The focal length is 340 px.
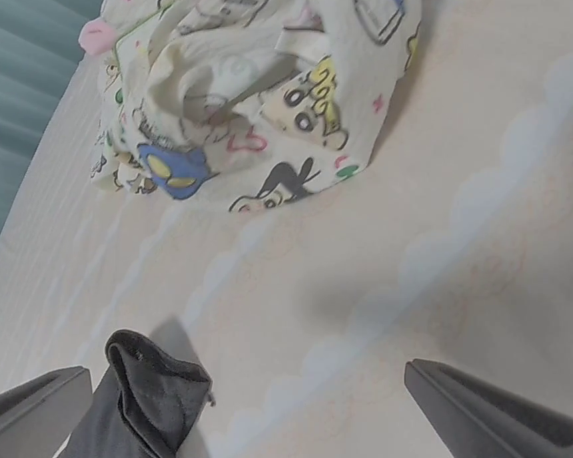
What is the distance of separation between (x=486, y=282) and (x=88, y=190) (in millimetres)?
454

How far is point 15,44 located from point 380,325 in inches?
62.33

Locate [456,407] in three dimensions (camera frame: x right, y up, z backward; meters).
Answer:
(0.040, -0.041, -0.072)

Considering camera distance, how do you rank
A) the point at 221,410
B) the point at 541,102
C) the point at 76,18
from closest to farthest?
the point at 541,102, the point at 221,410, the point at 76,18

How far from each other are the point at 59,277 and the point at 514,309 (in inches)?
18.90

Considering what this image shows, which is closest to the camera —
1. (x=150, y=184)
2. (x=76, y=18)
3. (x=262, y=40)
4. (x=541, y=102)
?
(x=541, y=102)

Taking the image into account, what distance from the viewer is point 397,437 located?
0.113 meters

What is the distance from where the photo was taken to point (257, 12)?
0.138 meters

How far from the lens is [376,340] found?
0.130m

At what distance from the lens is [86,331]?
0.301 meters

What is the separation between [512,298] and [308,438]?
0.311ft

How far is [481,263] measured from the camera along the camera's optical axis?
0.112 metres

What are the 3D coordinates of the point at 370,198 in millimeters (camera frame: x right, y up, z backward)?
(36, 13, -147)

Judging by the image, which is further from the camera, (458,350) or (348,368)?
(348,368)

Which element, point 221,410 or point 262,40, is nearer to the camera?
point 262,40

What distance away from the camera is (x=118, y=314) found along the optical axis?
0.264 m

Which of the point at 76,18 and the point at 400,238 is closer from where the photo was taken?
the point at 400,238

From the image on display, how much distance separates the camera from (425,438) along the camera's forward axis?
0.107m

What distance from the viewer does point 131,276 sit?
265 mm

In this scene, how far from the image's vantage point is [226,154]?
170 mm

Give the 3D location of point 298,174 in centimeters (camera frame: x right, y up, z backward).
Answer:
(0.6, 2.6, -16.8)

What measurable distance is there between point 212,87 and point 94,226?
10.84 inches

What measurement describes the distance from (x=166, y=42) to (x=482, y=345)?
178mm
